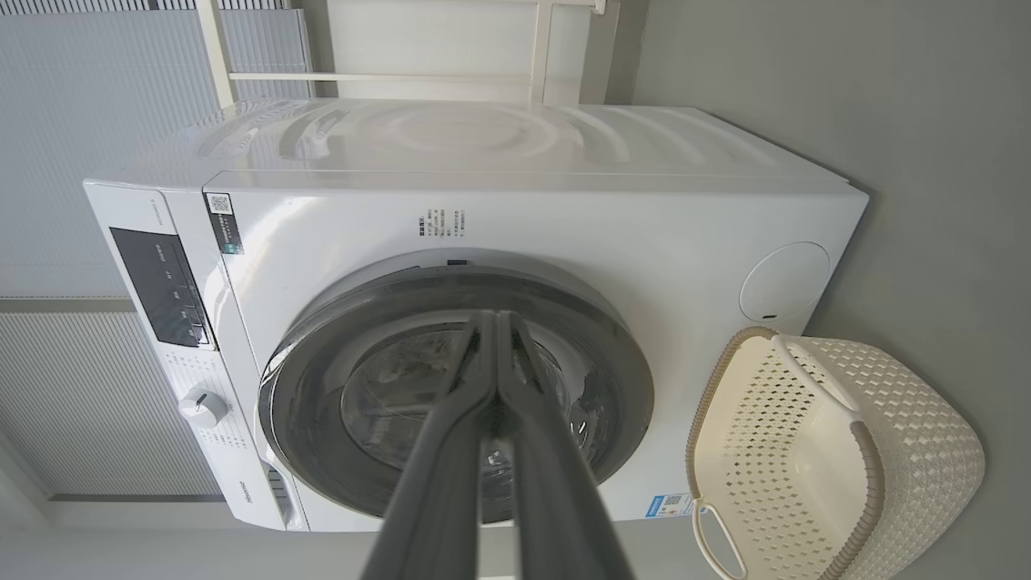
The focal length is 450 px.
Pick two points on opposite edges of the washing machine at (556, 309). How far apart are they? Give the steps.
Actual size ≈ 75.5 cm
Endpoints: (141, 319), (816, 303)
Size in pixels = sqrt((816 - 141)^2 + (319 - 303)^2) = 675 px
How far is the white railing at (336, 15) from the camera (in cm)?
100.6
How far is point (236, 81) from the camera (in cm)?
107.2
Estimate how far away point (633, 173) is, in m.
0.452
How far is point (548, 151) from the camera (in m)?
0.501
